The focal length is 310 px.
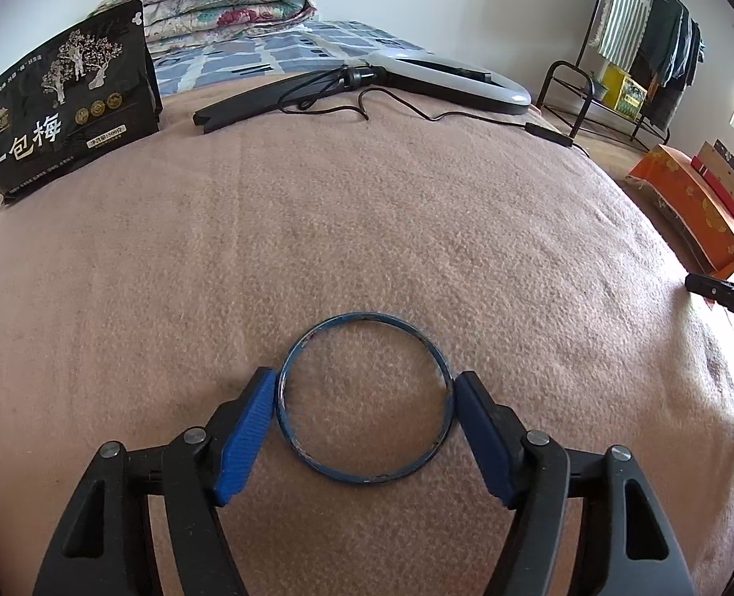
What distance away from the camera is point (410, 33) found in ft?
3.629

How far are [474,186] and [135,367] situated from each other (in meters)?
0.233

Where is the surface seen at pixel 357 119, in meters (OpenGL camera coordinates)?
(-0.008, 0.161, -0.251)

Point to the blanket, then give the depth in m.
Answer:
[362,217], 0.172 m

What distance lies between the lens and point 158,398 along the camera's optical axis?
4.03 inches

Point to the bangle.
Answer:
(364, 397)

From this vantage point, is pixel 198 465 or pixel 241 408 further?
pixel 241 408

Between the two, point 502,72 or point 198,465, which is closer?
point 198,465

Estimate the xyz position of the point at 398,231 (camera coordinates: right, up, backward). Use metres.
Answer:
(0.017, 0.036, -0.168)

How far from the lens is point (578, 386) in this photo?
0.408ft

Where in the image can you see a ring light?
[456,82]

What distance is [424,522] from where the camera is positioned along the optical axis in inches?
3.52

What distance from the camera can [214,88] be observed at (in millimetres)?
285

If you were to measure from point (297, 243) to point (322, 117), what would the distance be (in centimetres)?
16.4

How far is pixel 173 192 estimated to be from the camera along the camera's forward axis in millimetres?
174

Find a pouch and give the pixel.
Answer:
(65, 103)

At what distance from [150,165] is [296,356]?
210mm

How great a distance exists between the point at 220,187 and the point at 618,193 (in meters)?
0.393

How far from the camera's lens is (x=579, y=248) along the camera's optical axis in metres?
0.183

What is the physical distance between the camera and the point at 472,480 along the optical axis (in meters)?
0.099

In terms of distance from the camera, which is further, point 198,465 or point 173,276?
point 173,276
